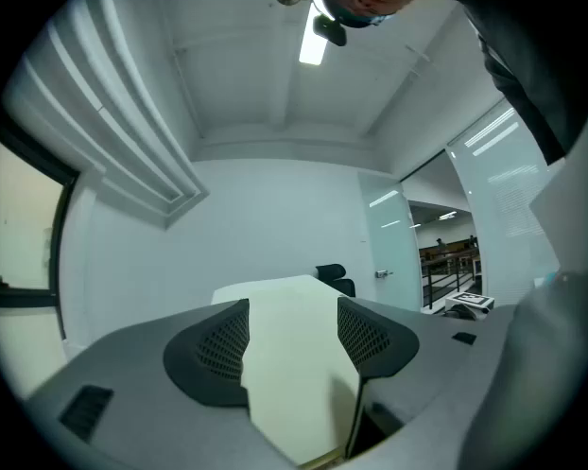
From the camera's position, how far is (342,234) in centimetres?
166.9

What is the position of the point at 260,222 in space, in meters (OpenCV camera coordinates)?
(-0.377, -0.139, 1.575)

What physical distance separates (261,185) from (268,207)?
31.0 centimetres

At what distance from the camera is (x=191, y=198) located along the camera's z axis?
153.7 centimetres

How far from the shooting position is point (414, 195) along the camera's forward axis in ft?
6.609

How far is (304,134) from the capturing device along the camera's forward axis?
6.822 ft

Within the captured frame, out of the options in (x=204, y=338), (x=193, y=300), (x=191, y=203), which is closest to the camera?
(x=204, y=338)

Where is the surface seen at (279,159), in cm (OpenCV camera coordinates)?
(-19.8, -102.8, 179.9)

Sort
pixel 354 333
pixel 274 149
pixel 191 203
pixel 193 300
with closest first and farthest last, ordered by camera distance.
pixel 354 333 < pixel 193 300 < pixel 191 203 < pixel 274 149

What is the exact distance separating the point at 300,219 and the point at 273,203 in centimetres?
36.4

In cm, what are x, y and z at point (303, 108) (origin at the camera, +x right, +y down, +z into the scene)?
(16.5, -208.4, 188.7)

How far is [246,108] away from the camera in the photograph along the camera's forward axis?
5.762 feet

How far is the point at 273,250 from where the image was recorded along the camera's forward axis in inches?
60.15

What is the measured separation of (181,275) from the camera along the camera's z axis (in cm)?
132.8

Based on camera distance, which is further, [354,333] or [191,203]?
[191,203]

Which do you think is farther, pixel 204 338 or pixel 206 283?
pixel 206 283

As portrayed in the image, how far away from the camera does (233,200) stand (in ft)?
5.239

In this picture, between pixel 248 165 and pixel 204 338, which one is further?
pixel 248 165

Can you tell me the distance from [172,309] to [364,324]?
1.979m

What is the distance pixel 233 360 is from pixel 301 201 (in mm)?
1697

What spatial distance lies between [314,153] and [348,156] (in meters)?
0.582

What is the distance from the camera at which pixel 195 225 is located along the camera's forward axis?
58.20 inches

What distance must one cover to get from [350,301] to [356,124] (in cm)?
308.8
